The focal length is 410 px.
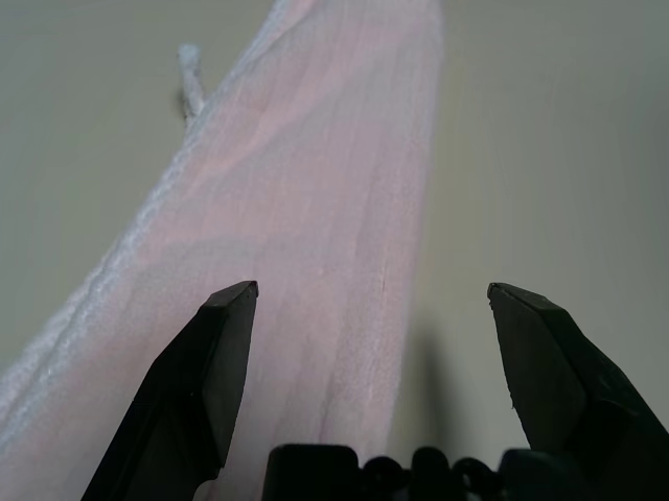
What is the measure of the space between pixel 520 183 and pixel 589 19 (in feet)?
0.623

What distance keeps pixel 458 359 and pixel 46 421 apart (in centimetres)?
13.7

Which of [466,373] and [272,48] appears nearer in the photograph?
[466,373]

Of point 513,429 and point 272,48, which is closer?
point 513,429

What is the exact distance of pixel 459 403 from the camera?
0.144 metres

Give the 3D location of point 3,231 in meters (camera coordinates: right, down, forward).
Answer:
(-0.137, -0.010, 0.168)

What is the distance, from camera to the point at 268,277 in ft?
0.526

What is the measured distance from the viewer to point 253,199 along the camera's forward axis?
6.99 inches

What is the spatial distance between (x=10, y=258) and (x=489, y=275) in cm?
19.4

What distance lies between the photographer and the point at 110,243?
16.6 centimetres

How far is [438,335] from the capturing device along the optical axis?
0.158 meters

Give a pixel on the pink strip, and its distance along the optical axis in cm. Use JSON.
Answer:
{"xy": [313, 208], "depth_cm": 17.9}

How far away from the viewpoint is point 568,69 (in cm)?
26.1

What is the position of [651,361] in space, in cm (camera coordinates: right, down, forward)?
(12.0, 4.0, 15.5)

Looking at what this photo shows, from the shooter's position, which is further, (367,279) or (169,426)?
(367,279)

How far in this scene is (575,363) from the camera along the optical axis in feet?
0.259

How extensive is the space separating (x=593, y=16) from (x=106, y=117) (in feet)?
1.105

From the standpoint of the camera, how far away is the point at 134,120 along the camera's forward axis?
207 mm
